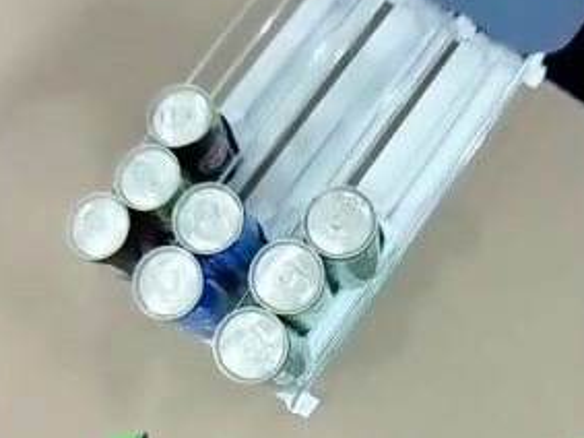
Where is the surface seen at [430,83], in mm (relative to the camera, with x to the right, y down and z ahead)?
(126, -125, 676)

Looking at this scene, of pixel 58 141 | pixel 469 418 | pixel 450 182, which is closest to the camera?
pixel 469 418

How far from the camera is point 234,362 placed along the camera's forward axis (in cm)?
50.2

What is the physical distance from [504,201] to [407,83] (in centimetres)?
14.0

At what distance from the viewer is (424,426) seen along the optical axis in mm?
606

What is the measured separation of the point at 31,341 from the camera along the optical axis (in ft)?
2.217

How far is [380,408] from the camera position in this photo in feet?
2.019

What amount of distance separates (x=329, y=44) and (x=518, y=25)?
31.7cm

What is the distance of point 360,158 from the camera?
0.666m

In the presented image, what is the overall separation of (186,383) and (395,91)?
12.63 inches

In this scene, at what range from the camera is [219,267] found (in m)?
0.552

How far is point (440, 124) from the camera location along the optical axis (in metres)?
0.664

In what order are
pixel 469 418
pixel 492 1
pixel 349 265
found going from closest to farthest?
1. pixel 492 1
2. pixel 349 265
3. pixel 469 418

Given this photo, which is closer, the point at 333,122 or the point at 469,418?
the point at 469,418

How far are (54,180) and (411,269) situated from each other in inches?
13.85

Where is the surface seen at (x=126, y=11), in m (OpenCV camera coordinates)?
(-0.172, -0.214, 0.746)

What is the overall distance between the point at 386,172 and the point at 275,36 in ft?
0.577

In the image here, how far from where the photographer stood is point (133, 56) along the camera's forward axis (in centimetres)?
73.1

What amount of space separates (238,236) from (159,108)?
4.98 inches

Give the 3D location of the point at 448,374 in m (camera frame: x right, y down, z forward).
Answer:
(0.131, 0.131, 0.614)

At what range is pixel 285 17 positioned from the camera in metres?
0.717

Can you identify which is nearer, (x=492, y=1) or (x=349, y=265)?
(x=492, y=1)

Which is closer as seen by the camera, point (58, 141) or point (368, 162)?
point (368, 162)
